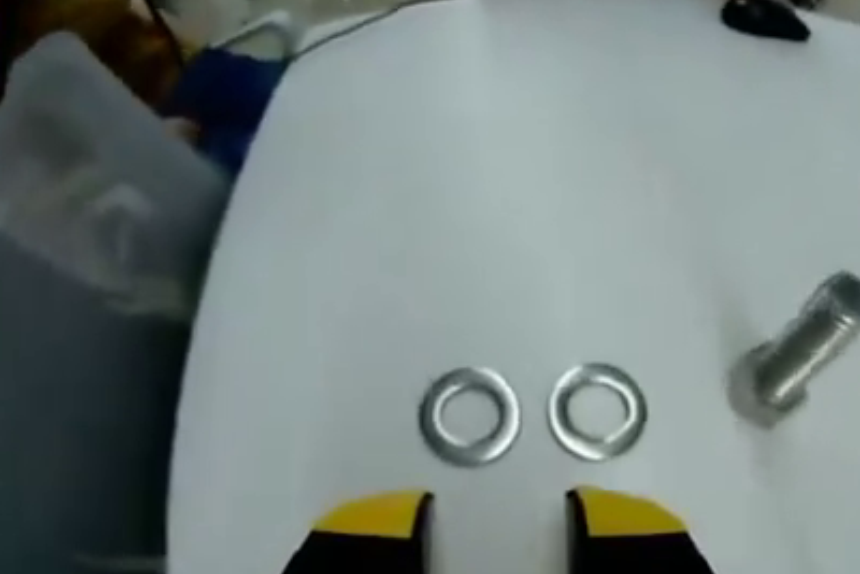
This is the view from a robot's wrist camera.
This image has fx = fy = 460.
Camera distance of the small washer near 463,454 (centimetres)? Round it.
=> 14 centimetres
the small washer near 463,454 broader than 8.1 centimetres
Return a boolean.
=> false
